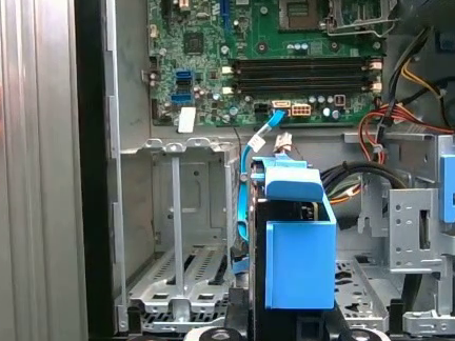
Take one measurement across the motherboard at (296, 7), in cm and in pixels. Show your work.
Real size ≈ 24.6 cm
Endpoints: (148, 10), (392, 6)
Size in the image = √((392 − 148)² + (10 − 6)²) = 244 px
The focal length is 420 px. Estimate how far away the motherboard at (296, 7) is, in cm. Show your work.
Depth = focal length × real size / size in the image = 420 × 24.6 / 244 = 42.3 cm
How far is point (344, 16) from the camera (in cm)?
42.2
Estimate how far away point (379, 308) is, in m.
0.317
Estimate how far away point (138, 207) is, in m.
0.404
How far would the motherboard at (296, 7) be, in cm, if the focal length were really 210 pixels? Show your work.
Depth = focal length × real size / size in the image = 210 × 24.6 / 244 = 21.2 cm
